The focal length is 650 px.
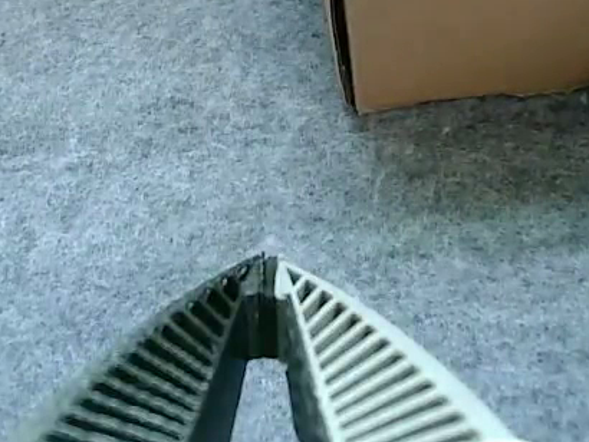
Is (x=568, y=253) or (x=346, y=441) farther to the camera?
(x=568, y=253)

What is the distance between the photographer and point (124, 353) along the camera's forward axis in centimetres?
10.0

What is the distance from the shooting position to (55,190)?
20.1cm

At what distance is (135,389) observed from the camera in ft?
0.307

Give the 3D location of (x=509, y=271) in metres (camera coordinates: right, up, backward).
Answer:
(0.056, -0.013, -0.171)

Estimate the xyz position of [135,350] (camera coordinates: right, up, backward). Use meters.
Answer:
(-0.024, -0.020, -0.101)

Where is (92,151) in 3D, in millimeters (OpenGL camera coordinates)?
(-64, 22, -205)

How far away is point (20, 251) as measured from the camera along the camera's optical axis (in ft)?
0.638

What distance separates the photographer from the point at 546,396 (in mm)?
158

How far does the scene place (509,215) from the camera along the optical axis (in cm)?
17.7

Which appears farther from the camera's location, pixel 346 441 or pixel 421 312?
pixel 421 312

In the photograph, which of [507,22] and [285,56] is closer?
[507,22]

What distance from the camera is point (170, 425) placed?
0.290 feet

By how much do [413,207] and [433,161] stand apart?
0.052ft

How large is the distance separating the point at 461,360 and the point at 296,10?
12.6 cm

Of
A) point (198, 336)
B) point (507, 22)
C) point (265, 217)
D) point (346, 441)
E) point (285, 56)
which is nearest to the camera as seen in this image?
point (346, 441)

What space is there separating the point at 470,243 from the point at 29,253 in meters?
0.127

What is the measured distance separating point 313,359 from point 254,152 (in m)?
0.108

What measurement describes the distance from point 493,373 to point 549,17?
0.290 ft

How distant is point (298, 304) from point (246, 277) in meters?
0.017

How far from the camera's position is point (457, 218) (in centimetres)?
17.9

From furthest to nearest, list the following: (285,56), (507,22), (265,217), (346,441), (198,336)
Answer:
1. (285,56)
2. (265,217)
3. (507,22)
4. (198,336)
5. (346,441)

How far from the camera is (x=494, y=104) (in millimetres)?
192
